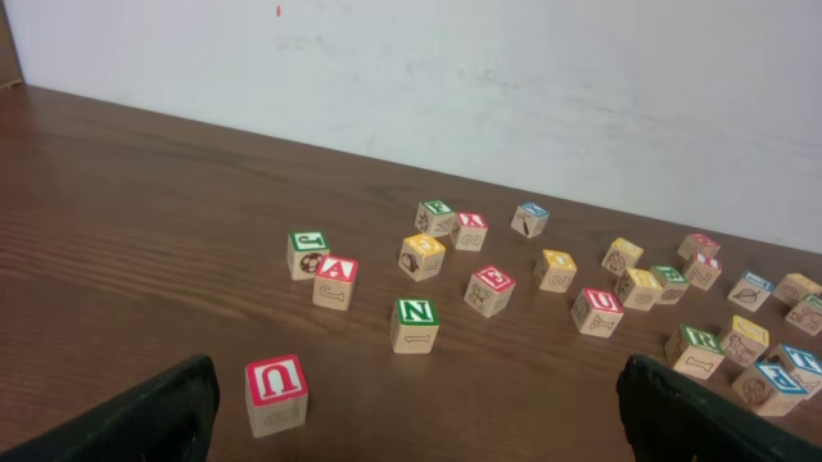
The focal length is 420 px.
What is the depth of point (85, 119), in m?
0.528
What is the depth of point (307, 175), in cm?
52.5
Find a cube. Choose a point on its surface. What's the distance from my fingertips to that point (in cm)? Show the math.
Where the fingertips would meet: pixel (410, 379), depth ~ 9.5 cm
Cube: pixel (275, 380), depth ~ 23.9 cm
Ahead = object depth - fingertip depth = 23.9 - 9.5 = 14.4 cm
Right of the fingertips ~ -7.9 cm
Down from the fingertips ~ 5.2 cm
Straight-line distance = sqrt(ahead**2 + right**2 + down**2) = sqrt(14.4**2 + (-7.9)**2 + 5.2**2) = 17.2 cm
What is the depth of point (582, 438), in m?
0.284
